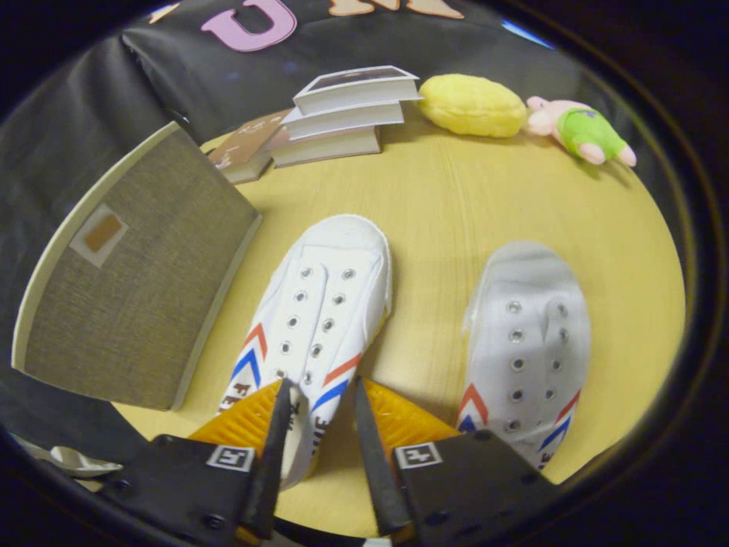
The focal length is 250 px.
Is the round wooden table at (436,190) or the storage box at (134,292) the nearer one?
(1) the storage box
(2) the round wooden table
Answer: (1)
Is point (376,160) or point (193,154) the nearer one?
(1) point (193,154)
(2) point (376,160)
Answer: (1)
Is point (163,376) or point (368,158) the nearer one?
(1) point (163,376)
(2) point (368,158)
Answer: (1)
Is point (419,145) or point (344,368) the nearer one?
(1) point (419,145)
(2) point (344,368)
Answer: (2)
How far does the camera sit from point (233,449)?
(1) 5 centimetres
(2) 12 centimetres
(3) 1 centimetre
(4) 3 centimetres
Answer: (1)
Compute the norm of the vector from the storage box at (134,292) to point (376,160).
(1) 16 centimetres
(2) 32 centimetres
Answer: (2)
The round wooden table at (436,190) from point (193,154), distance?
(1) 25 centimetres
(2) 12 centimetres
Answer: (1)
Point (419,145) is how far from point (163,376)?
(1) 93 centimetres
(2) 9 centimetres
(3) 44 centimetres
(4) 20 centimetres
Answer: (3)
